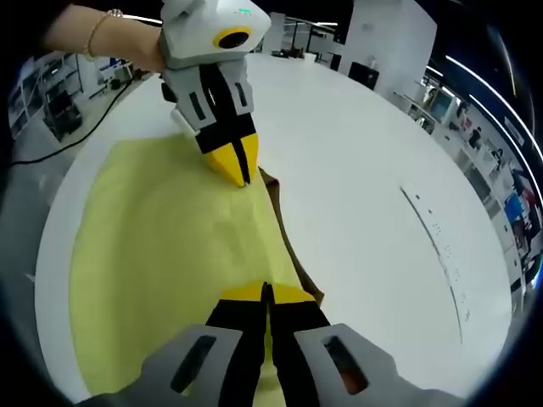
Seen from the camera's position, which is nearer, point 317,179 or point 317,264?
point 317,264

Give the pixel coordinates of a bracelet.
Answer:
(100,25)

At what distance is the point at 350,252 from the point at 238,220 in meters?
0.107

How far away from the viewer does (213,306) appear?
106 millimetres

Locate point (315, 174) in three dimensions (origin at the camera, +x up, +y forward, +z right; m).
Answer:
(0.036, 0.212, 0.057)

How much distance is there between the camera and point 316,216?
17.4 cm

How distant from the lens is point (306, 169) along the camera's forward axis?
0.707 feet

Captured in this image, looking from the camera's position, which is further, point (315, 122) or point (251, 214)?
point (315, 122)

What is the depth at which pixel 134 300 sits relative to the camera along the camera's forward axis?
0.097 metres

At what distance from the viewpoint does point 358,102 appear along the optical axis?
1.572ft

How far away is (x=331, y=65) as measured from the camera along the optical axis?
260.9 centimetres

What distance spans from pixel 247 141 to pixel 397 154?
1.044ft

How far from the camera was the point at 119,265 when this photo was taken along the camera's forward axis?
0.111 m

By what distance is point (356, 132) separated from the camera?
0.310 meters

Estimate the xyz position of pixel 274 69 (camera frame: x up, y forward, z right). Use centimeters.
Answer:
(58.1, 62.1, 2.8)

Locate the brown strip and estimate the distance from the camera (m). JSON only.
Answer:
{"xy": [305, 278], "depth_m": 0.129}

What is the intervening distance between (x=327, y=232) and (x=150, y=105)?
1.507 ft

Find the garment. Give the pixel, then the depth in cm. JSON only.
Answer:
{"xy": [161, 254], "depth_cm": 12.5}

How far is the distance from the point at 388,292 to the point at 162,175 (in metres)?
0.263

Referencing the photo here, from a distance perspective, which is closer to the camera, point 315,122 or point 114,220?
point 114,220
